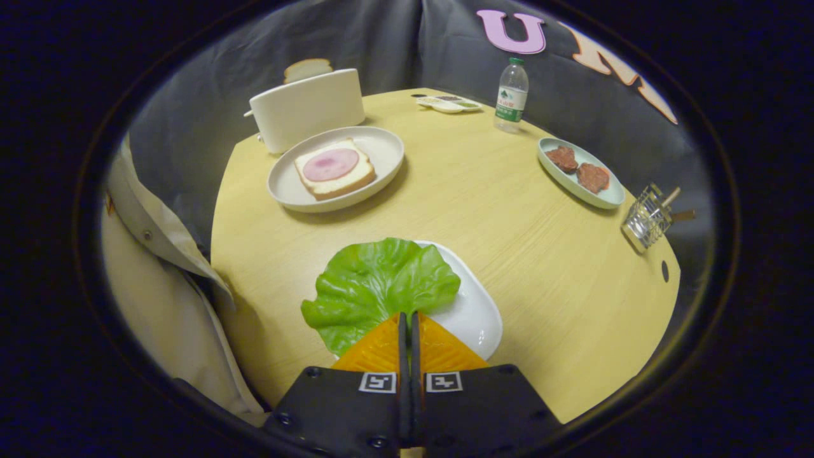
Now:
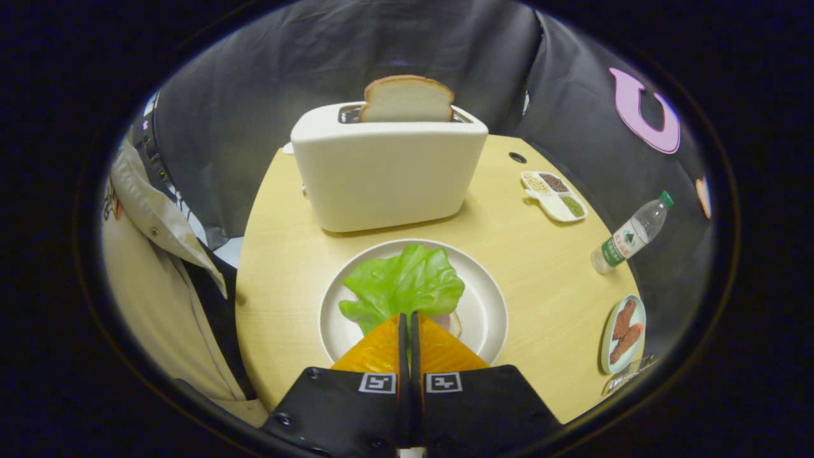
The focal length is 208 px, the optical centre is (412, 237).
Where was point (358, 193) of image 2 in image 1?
[294, 116]
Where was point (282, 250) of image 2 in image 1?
[252, 174]
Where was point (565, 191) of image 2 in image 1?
[458, 100]
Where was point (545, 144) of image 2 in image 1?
[445, 85]
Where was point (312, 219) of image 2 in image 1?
[270, 155]
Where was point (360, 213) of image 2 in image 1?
[298, 130]
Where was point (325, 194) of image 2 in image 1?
[276, 122]
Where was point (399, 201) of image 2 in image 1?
[319, 116]
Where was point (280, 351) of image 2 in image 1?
[247, 224]
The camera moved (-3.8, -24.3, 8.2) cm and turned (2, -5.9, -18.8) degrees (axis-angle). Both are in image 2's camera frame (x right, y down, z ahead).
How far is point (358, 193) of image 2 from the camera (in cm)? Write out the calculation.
Same point in image 1: (294, 116)
Lens distortion: too large to triangulate
Estimated depth ≈ 21.9 cm
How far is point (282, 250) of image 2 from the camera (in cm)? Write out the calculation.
Same point in image 1: (252, 174)
Lens distortion: too large to triangulate
Estimated depth ≈ 25.9 cm
